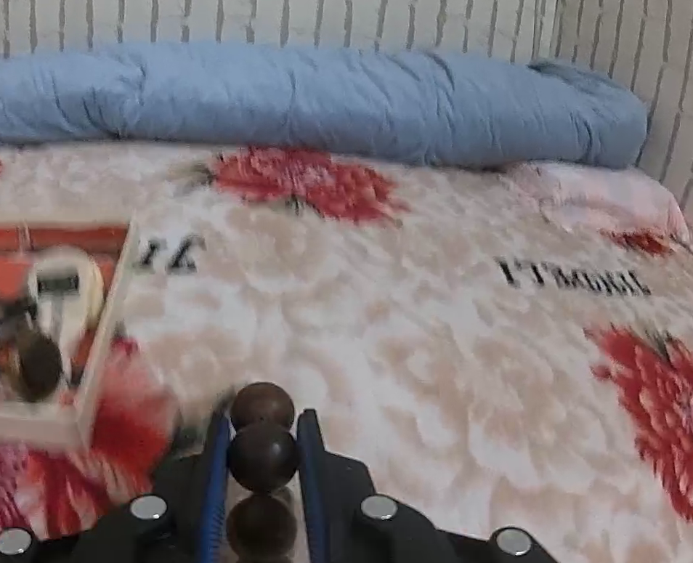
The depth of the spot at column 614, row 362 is 38 centimeters.
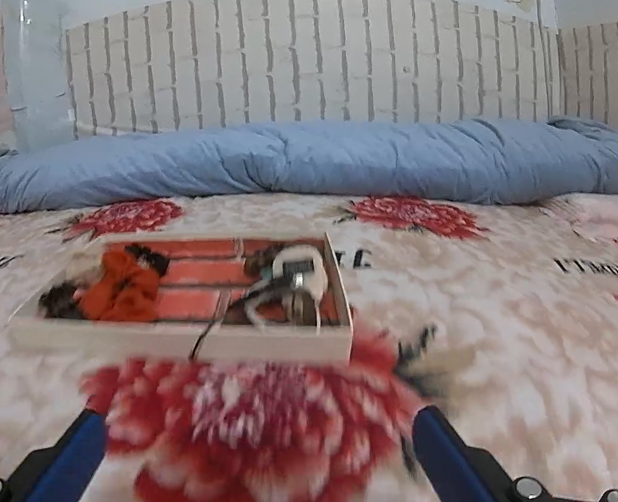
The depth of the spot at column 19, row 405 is 22 centimeters.
